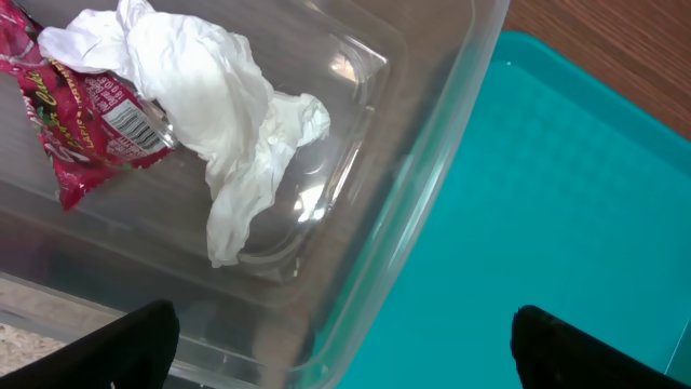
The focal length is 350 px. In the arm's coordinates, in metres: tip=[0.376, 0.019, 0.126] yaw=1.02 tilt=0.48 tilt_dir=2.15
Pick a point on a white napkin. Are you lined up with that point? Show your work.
White napkin: pixel (216, 119)
Going straight down, the gripper lands at: (300, 242)
Gap right in the picture ≈ -0.044 m
Gap up in the picture ≈ 0.067 m
Picture right, in the arm's axes = (cos(yaw), sin(yaw)) = (cos(1.02), sin(1.02)) = (0.523, 0.852)
Picture up, in the arm's axes = (-sin(yaw), cos(yaw)) = (-0.852, 0.523)
Move = gap right × picture right + gap up × picture up = -0.044 × (0.523, 0.852) + 0.067 × (-0.852, 0.523) = (-0.080, -0.002) m
Goal = tip + move = (0.376, 0.019) + (-0.080, -0.002) = (0.296, 0.017) m
Distance to move = √((-0.080)² + (-0.002)²) = 0.080 m
Lined up (within 0.02 m)? 0.080 ≥ 0.02, so no
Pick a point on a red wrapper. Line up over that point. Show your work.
Red wrapper: pixel (87, 119)
Going straight down, the gripper lands at: (300, 242)
Gap right in the picture ≈ -0.105 m
Gap up in the picture ≈ 0.067 m
Picture right, in the arm's axes = (cos(yaw), sin(yaw)) = (cos(1.02), sin(1.02)) = (0.523, 0.852)
Picture up, in the arm's axes = (-sin(yaw), cos(yaw)) = (-0.852, 0.523)
Move = gap right × picture right + gap up × picture up = -0.105 × (0.523, 0.852) + 0.067 × (-0.852, 0.523) = (-0.112, -0.054) m
Goal = tip + move = (0.376, 0.019) + (-0.112, -0.054) = (0.264, -0.035) m
Distance to move = √((-0.112)² + (-0.054)²) = 0.124 m
Lined up before moving (within 0.02 m)? 0.124 ≥ 0.02, so no
